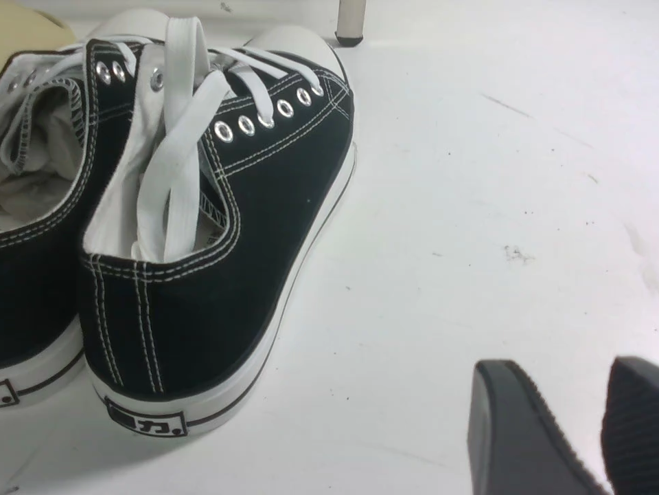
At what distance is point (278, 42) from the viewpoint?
0.336 m

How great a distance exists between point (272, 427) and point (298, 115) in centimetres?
13.5

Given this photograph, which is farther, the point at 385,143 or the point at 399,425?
the point at 385,143

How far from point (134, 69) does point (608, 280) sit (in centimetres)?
24.0

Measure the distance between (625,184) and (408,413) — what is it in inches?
8.45

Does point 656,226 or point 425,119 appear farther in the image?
point 425,119

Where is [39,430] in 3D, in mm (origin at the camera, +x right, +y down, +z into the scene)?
(-111, 70, 235)

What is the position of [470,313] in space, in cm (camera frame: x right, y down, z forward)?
(6.5, 3.1, 29.1)

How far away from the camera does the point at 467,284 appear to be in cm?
30.5

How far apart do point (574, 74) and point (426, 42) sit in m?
0.114

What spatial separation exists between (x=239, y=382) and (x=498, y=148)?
0.804 ft

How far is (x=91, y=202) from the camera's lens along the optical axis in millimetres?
222

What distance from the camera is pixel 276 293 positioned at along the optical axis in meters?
0.249

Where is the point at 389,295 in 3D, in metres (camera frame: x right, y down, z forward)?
(0.029, 0.023, 0.296)

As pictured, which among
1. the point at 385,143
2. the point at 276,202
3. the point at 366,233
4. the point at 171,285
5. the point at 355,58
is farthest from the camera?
the point at 355,58

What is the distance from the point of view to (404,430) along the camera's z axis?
0.798ft

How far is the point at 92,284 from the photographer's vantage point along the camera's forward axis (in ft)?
0.622

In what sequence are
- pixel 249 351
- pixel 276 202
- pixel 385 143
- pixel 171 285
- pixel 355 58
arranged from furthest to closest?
pixel 355 58
pixel 385 143
pixel 276 202
pixel 249 351
pixel 171 285

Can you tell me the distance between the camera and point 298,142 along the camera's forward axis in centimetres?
27.8

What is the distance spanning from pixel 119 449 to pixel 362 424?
93mm

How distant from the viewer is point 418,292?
30.0 centimetres

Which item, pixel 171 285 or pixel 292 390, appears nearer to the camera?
pixel 171 285

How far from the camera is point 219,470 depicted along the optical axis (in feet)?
0.744
